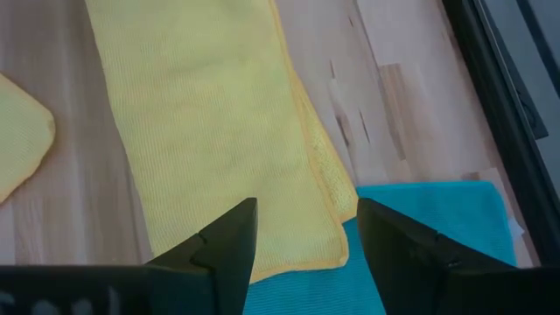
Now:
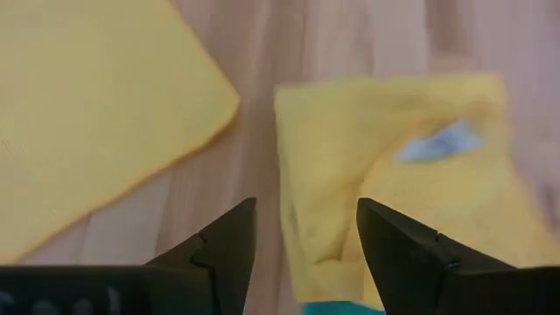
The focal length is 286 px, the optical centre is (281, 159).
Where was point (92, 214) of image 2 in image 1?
out of view
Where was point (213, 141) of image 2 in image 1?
[49, 159]
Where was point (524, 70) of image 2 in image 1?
[319, 19]
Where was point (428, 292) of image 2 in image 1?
on the gripper
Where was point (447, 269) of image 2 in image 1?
on the gripper
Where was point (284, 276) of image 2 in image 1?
[147, 252]
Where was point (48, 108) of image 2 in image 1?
out of view
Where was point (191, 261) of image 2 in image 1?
on the gripper
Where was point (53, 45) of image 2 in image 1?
out of view
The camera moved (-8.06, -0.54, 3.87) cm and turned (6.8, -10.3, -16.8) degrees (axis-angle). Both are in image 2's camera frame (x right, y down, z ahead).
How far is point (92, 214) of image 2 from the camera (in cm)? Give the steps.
Match in image 1: out of view, so can't triangulate
Depth by eye ≈ 18.0 cm
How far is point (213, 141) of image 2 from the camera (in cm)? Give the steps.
Match in image 1: (49, 159)
Lens distortion: small
With the camera's turn undone = (49, 159) rotated by (-6.8, 10.3, 16.8) degrees = (128, 138)
Disparity in x = 128 - 213 = -85 px
Pixels from centre = 128 - 281 = -153 px
Depth = (focal length × move right - pixels from centre × move ahead) / disparity = (286 × (-8.06) - (-153) × 3.87) / (-85) = (-2305.16 - (-592.11)) / (-85) = -1713.05 / (-85) = 20.2 cm
